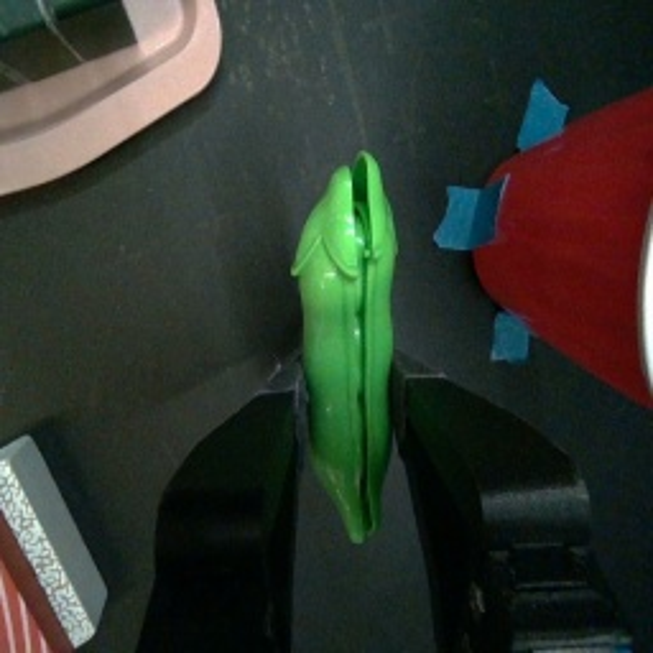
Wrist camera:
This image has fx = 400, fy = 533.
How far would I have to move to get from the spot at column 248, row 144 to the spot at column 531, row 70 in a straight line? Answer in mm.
Best guess: 147 mm.
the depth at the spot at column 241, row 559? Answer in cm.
Around 7.0 cm.
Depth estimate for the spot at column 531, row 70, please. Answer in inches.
8.0 in.
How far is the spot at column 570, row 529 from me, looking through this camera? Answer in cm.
Roughly 7.1 cm.
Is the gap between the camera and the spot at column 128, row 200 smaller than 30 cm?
yes
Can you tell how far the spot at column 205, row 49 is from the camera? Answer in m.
I'd say 0.160 m.
